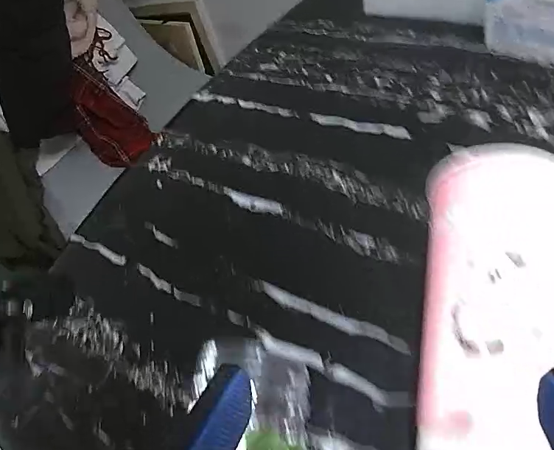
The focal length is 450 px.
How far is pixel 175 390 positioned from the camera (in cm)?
26.8

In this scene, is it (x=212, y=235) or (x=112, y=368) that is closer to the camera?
(x=112, y=368)

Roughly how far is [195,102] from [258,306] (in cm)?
26.0

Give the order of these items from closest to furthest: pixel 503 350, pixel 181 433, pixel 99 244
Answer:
pixel 181 433 < pixel 503 350 < pixel 99 244

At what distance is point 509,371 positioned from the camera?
0.149 m

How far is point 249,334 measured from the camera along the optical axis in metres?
0.276

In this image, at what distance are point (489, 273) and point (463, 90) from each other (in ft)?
0.788

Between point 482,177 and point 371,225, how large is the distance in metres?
0.111

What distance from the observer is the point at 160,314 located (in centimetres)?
30.7

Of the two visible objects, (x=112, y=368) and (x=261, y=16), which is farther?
(x=261, y=16)

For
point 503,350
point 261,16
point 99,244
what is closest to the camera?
point 503,350

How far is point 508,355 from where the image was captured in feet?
0.498

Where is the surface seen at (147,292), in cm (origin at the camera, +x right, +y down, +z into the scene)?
(-9.7, 4.7, 32.4)

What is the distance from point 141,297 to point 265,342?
109mm

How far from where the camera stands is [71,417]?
0.281 meters

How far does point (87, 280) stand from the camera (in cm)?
35.4

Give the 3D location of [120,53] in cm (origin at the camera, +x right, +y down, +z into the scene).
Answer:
(-36.1, -36.8, 90.8)

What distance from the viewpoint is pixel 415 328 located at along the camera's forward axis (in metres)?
0.242

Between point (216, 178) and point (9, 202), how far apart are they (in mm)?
676

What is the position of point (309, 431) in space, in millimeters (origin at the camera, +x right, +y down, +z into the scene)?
(13, 110, 227)

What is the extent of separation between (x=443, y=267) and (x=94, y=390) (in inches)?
9.76

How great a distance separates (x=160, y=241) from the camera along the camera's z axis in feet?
1.148

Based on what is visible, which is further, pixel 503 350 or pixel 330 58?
pixel 330 58
